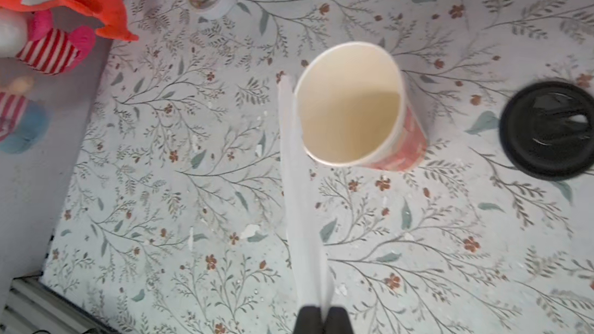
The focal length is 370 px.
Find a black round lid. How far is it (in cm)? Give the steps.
Position in the image: (553, 121)
Edges: (553, 81), (553, 179)
Apparent size = 179 - 81 = 98 px
Physical size: about 8.8 cm
Distance from the camera = focal length * physical size / apparent size = 370 * 8.8 / 98 = 33.2 cm
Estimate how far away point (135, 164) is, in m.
0.596
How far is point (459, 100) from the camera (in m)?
0.400
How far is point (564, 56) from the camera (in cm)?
36.6
